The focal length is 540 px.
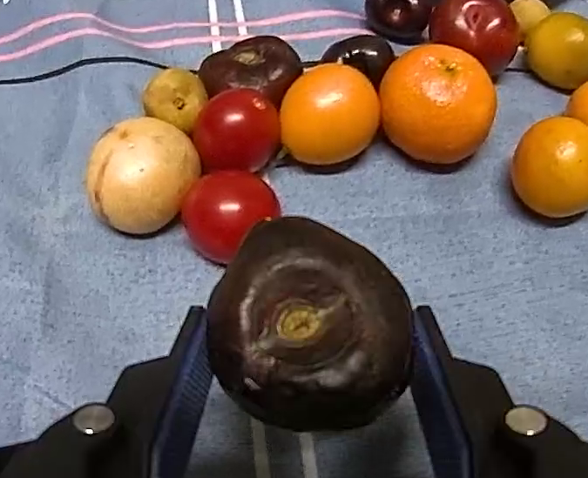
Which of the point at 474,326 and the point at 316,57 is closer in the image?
the point at 474,326

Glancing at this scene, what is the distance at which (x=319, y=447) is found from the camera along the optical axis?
0.145 meters

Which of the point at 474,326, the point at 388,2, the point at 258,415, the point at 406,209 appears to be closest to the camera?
the point at 258,415

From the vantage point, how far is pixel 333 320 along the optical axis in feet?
0.351

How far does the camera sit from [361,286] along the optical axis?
112mm

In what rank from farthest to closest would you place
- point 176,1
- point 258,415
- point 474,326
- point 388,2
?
point 176,1
point 388,2
point 474,326
point 258,415

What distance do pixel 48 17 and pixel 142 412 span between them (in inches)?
9.09

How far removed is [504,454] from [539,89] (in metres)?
0.206

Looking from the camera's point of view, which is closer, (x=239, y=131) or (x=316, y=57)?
(x=239, y=131)

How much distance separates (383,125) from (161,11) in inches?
5.44

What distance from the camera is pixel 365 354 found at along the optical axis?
105 millimetres

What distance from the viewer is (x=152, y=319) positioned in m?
0.164

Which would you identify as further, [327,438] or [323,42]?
[323,42]

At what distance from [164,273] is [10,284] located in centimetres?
5.5

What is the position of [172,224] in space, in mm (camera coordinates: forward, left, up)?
(183, 42, 5)

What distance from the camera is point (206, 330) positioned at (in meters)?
0.113

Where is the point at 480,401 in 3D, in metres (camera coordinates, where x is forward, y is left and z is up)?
(0.086, -0.032, -0.029)

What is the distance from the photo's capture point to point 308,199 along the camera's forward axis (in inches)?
7.65

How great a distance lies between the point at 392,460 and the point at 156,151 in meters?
0.120

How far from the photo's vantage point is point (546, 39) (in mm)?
218

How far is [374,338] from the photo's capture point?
0.107 metres

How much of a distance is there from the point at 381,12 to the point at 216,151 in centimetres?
11.3

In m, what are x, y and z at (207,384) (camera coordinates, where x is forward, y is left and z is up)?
(0.111, 0.018, -0.031)
